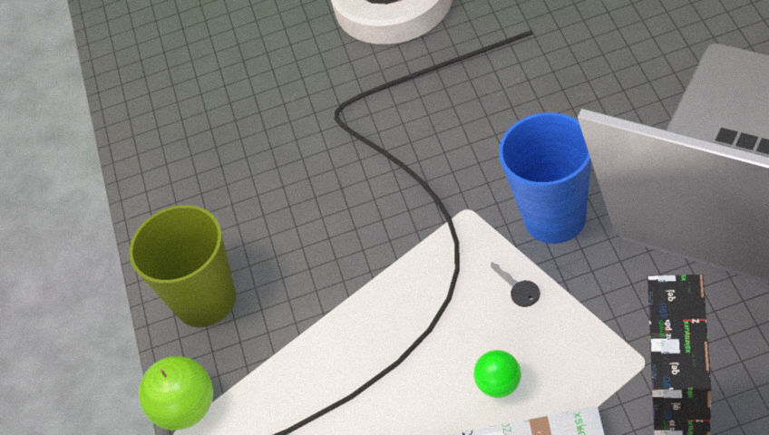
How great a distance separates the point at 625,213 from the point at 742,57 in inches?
9.82

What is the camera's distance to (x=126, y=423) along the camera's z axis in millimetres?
2170

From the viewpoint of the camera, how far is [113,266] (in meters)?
2.370

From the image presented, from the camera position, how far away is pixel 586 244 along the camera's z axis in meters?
1.192

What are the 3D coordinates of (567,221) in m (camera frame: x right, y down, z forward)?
(0.160, 0.004, 1.169)

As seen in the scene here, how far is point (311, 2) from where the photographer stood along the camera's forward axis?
144.5cm

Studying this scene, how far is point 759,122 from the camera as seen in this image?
1.223 meters

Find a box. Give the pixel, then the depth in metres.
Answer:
[679, 355], 0.915 metres

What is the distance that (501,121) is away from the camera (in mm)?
1296

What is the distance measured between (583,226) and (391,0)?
333 millimetres

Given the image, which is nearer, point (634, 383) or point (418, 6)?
point (634, 383)

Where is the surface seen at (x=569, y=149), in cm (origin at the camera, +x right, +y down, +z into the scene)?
(16.3, -6.0, 117.7)

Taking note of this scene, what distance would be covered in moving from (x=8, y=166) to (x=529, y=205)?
1.652 m

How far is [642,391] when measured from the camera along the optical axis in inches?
43.15

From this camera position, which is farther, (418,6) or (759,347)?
(418,6)

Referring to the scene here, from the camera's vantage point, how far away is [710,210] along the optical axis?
3.431 ft

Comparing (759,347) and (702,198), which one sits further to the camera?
(759,347)

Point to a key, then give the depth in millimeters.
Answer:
[520,288], 1172 millimeters

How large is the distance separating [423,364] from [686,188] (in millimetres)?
277
